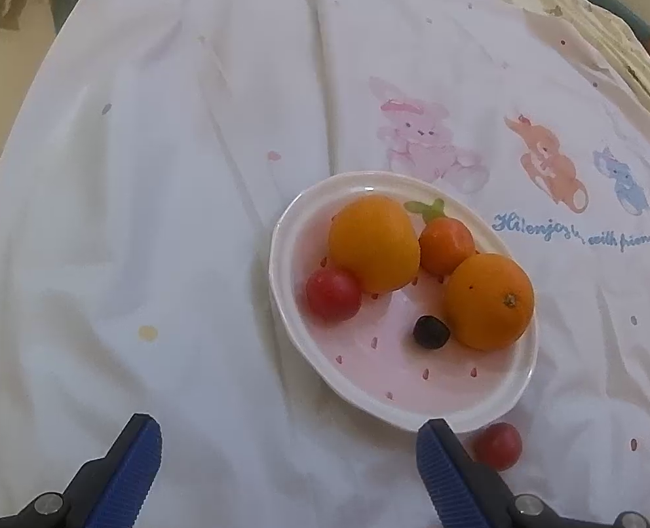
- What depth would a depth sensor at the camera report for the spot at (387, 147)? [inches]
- About 13.8 inches
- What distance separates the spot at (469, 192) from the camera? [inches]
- About 13.7 inches
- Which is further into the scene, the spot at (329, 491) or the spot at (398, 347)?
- The spot at (398, 347)
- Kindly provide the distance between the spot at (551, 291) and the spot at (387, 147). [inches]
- About 7.4 inches
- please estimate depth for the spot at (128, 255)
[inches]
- About 8.4 inches
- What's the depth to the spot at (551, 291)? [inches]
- About 12.0 inches
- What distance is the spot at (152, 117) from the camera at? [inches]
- About 10.9 inches
